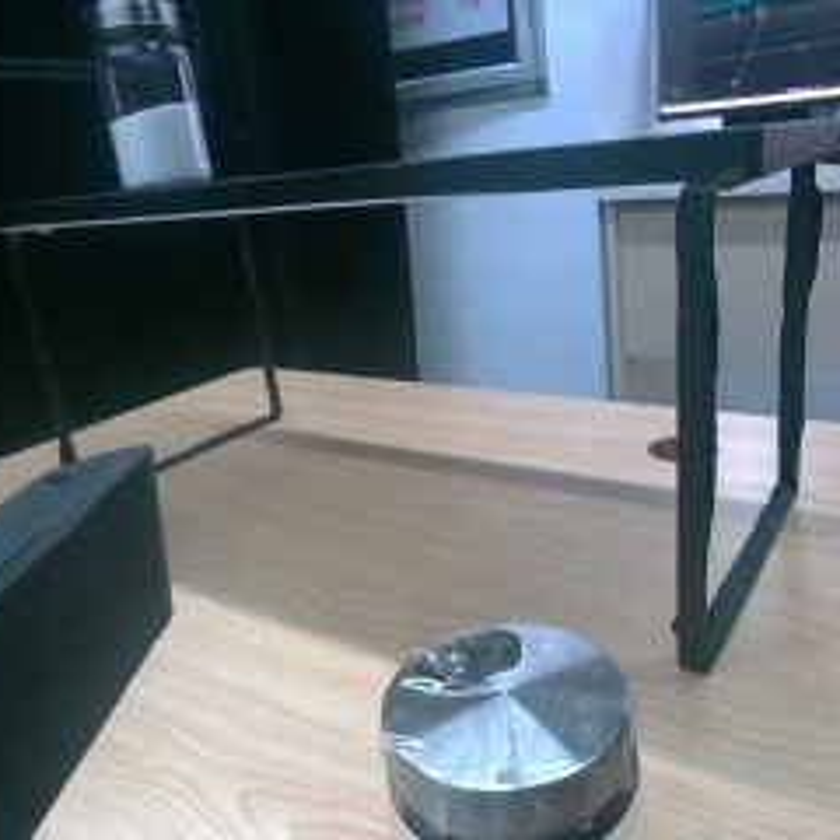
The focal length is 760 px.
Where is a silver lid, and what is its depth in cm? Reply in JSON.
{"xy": [509, 705], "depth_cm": 14.9}
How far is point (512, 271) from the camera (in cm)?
214.5
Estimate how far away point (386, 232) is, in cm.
210.1
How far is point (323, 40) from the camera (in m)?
1.83
